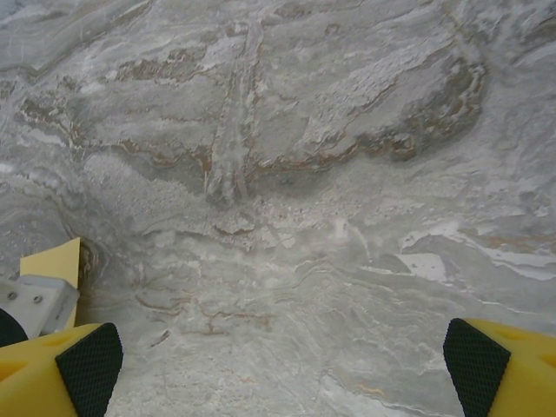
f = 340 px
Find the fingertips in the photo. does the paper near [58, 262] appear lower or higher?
higher
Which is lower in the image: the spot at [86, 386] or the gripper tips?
the spot at [86, 386]
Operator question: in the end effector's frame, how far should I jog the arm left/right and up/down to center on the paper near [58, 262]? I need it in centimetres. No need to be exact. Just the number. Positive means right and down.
(-23, 13)
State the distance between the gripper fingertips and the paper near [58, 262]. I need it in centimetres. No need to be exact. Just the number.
34
